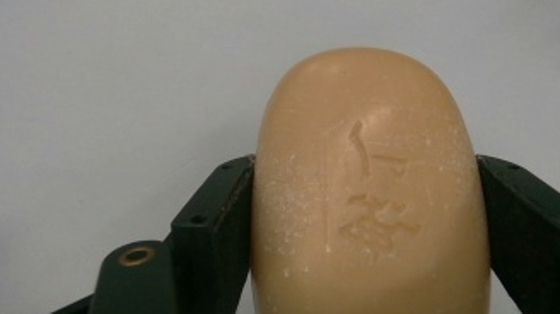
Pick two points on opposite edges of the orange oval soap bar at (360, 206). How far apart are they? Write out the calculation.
Physical span ≈ 5.2 cm
Endpoints: (253, 206), (482, 206)
Span in the image = 482 - 253 = 229 px
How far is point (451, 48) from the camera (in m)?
0.213
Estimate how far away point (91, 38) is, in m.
0.222
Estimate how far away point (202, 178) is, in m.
0.175
